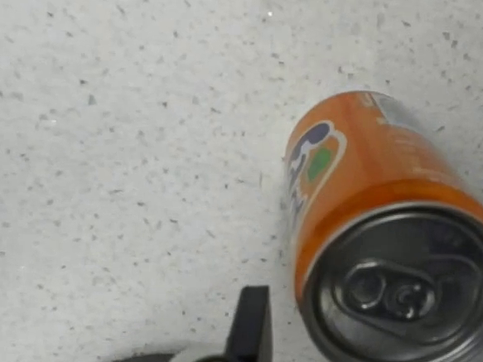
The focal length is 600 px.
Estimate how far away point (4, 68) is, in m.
0.22
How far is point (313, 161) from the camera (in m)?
0.18
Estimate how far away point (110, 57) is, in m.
0.22
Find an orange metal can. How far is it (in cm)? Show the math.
Pixel: (401, 258)
Edges: (299, 306), (459, 178)
Apparent size = sqrt((459 - 299)^2 + (306 - 178)^2) = 205 px
Actual size ≈ 5.2 cm
Distance = focal length * actual size / apparent size = 600 * 5.2 / 205 = 15.2 cm
